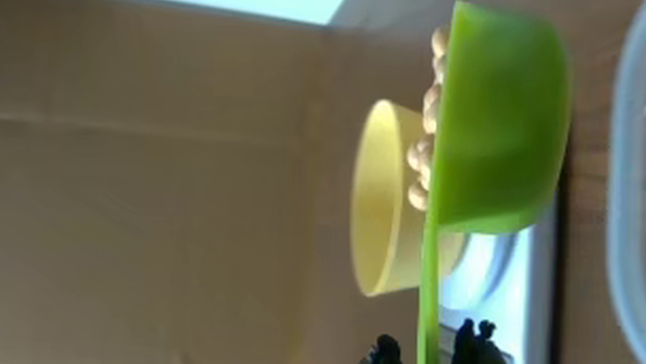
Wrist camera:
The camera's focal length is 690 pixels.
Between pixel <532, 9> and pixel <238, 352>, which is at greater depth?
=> pixel <238, 352>
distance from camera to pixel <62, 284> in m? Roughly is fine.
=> ~1.14 meters
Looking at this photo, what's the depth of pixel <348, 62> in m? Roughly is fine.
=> ~0.97 meters
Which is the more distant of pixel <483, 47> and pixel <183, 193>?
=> pixel <183, 193>
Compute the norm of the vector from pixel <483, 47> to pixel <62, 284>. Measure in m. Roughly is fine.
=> ~1.12 meters
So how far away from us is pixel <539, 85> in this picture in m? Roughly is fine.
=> ~0.12 meters
